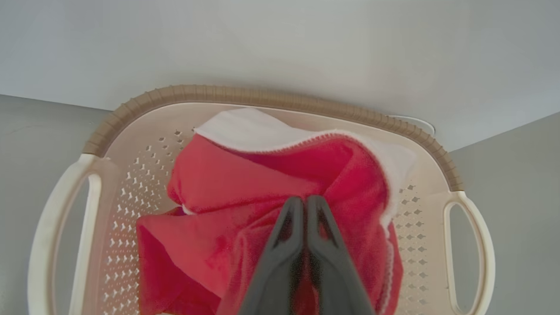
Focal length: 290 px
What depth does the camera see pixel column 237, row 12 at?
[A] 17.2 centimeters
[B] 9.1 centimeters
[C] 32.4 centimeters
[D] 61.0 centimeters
A
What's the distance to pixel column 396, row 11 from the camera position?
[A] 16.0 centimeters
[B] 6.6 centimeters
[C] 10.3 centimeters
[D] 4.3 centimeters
A
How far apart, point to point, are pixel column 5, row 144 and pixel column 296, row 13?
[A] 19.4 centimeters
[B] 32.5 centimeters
B
